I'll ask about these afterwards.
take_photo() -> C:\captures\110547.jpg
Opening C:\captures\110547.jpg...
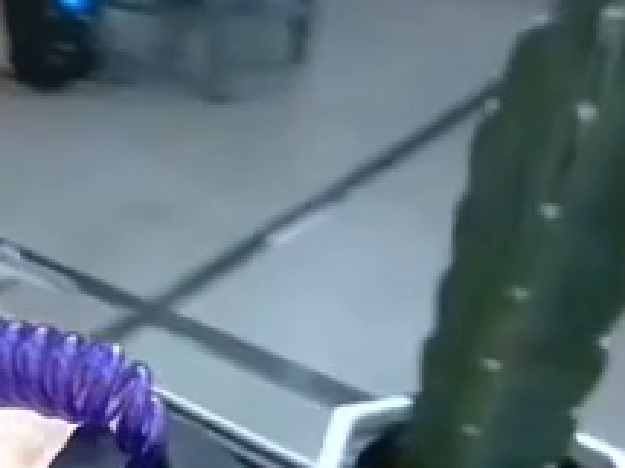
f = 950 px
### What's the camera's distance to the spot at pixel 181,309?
In this image, the depth of the spot at pixel 181,309 is roughly 2.43 metres.

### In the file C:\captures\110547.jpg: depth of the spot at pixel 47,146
The distance between the lens and the spot at pixel 47,146 is 3.35 metres.

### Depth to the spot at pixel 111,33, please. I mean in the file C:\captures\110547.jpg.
The z-distance from the camera to the spot at pixel 111,33 is 4.01 metres.

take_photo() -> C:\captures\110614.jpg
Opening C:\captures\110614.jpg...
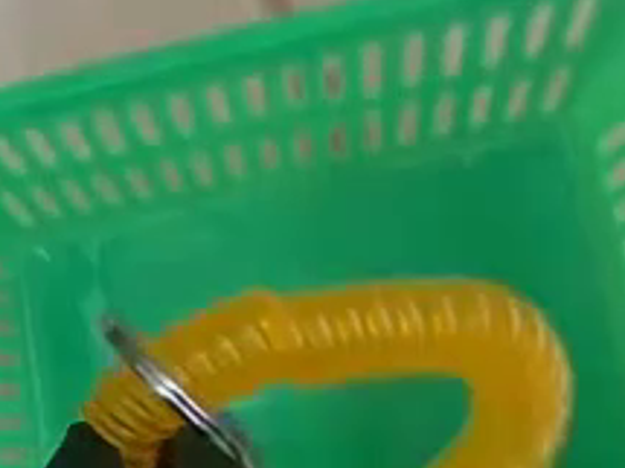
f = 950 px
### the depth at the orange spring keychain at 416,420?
The orange spring keychain at 416,420 appears at a camera distance of 0.21 metres.

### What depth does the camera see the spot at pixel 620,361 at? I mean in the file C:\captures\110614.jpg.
The spot at pixel 620,361 is at a depth of 0.20 metres.

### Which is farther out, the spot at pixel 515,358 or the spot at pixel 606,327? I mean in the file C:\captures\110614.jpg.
Checking the spot at pixel 515,358 against the spot at pixel 606,327, the farther from the camera turns out to be the spot at pixel 606,327.

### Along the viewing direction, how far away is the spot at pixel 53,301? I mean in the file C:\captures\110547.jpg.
The depth at the spot at pixel 53,301 is 2.43 metres.

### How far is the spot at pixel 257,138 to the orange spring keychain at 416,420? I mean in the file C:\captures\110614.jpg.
In the real scene, the spot at pixel 257,138 and the orange spring keychain at 416,420 are separated by 0.07 metres, point to point.

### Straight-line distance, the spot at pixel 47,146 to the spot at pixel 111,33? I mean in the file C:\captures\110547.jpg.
The segment joining the spot at pixel 47,146 and the spot at pixel 111,33 has a length of 0.85 metres.

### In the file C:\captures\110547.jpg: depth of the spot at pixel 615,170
As far as I can tell, the spot at pixel 615,170 is 0.34 metres from the camera.

